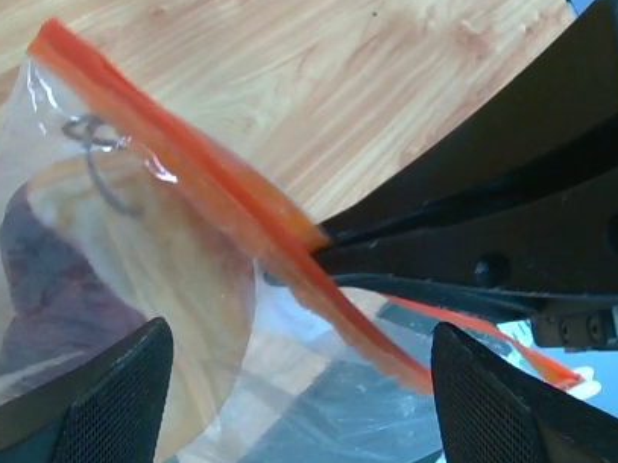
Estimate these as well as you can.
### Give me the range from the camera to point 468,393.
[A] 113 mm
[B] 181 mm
[A] 113 mm

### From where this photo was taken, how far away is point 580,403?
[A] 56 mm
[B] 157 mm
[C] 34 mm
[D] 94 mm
[D] 94 mm

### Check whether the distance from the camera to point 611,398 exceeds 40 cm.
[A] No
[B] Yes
[B] Yes

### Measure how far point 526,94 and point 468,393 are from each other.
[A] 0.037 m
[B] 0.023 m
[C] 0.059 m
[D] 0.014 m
[C] 0.059 m

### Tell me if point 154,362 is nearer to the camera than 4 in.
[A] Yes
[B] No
[B] No

